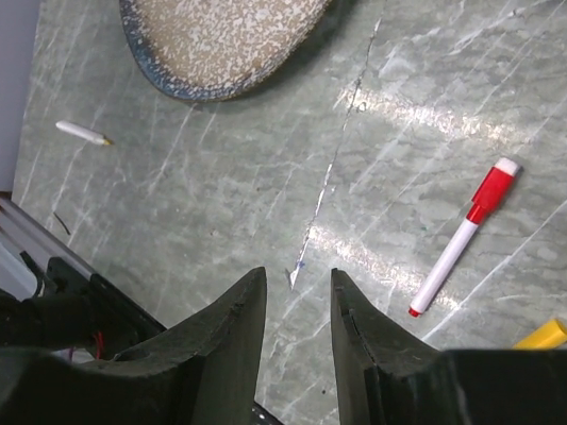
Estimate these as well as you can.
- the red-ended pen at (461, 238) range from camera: 24.3 cm
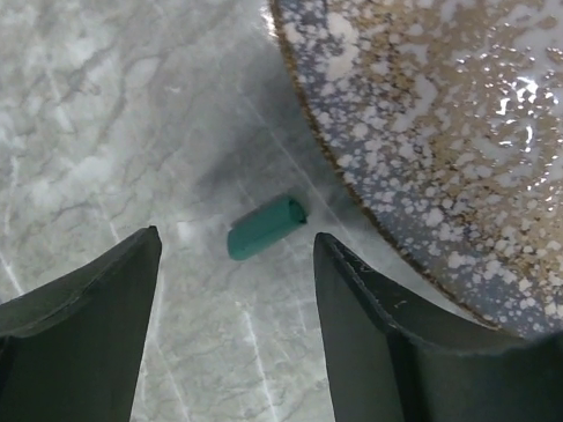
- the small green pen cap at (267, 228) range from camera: 16.3 cm
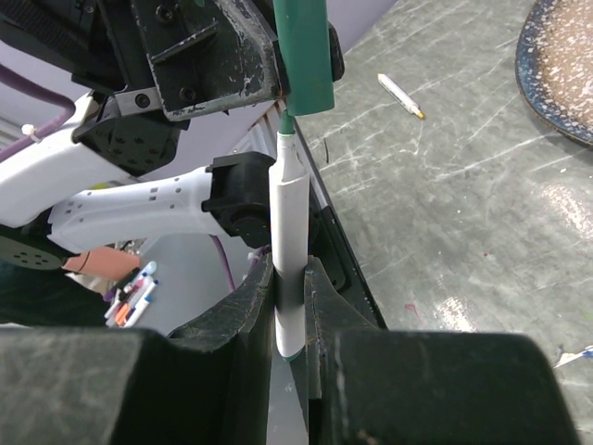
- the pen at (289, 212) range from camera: 11.9 cm
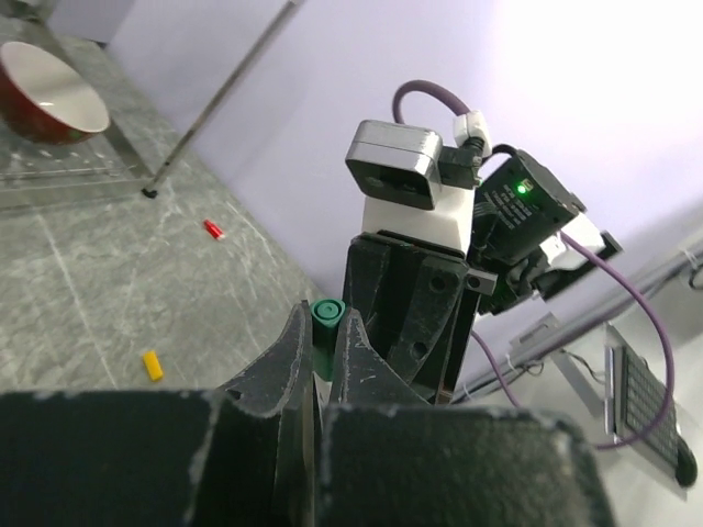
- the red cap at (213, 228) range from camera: 69.3 cm
